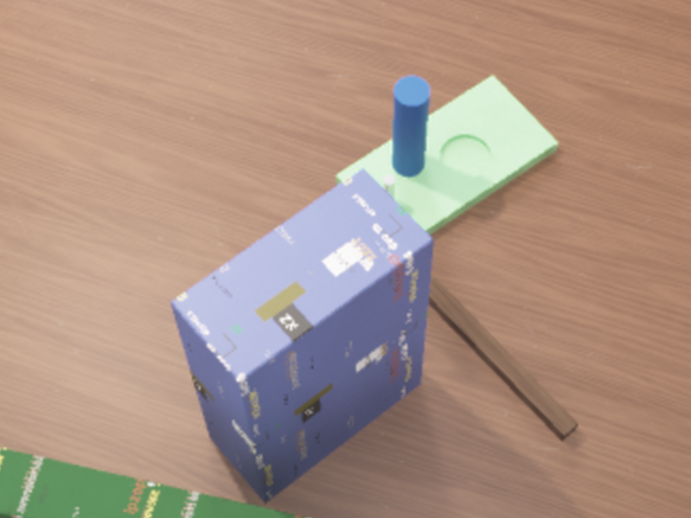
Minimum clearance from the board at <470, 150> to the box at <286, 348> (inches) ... 2 inches
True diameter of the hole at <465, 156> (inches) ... 1 inch
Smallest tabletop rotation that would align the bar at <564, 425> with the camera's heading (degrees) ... 38°
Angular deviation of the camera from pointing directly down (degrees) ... 29°
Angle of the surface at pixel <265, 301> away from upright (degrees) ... 90°
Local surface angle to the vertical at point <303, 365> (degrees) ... 0°
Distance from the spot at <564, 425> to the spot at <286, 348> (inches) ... 8 inches
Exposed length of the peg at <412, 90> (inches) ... 3 inches
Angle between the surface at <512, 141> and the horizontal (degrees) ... 0°
